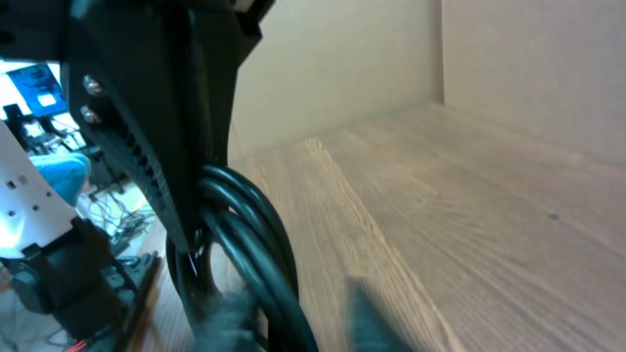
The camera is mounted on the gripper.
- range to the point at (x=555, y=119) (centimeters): 57
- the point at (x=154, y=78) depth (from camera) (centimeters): 9
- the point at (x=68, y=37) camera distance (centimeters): 9
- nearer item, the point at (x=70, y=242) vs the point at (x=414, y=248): point at (x=70, y=242)
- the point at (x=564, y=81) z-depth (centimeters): 53
